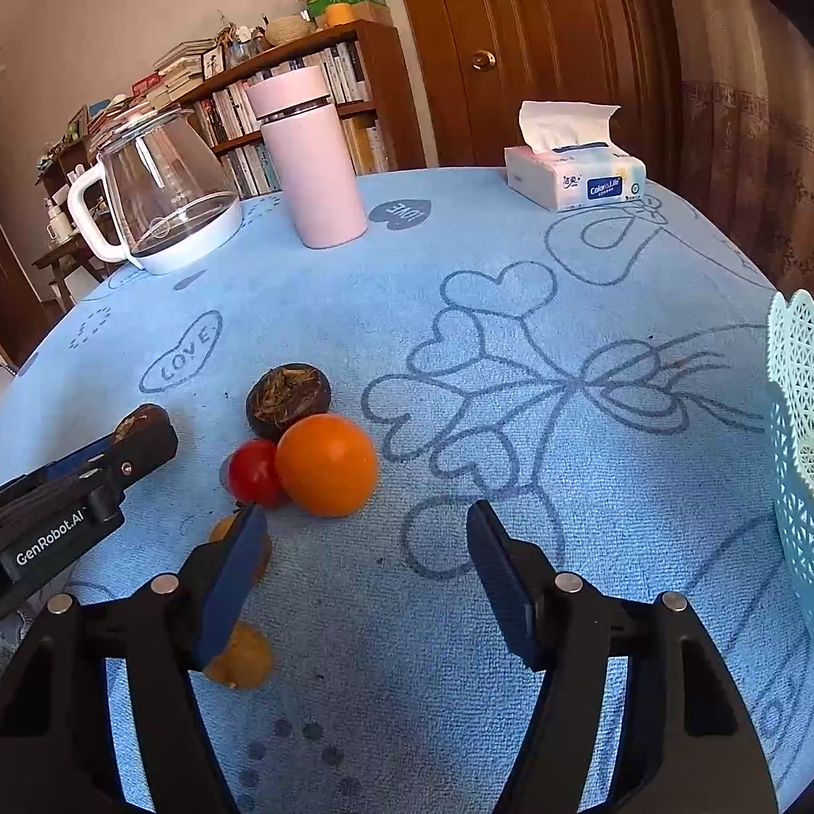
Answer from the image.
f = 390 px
Input: Can you confirm whether the orange at (327, 464) is wider than 8cm? Yes or no?
Output: No.
Input: Hey, the place where the orange at (327, 464) is: how would the small red tomato at (254, 481) have to move to get there, in the camera's left/right, up/down and forward/back? Report lengths in centimetres.
Output: Right 3.1cm, up 1.0cm and back 1.7cm.
